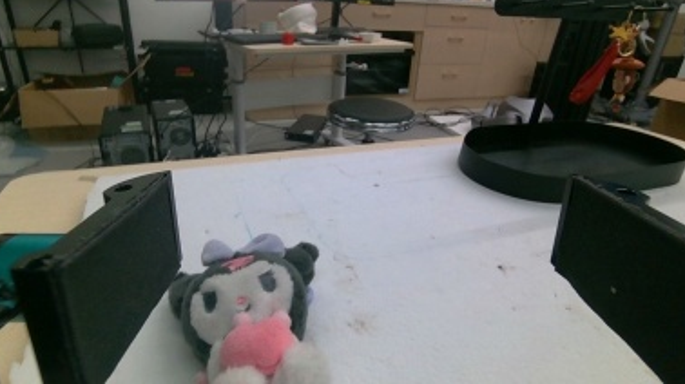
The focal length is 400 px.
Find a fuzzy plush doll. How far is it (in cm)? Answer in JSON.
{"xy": [250, 294], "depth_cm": 18.5}
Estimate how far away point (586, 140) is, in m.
0.57
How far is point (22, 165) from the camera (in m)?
1.89
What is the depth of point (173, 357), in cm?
21.0
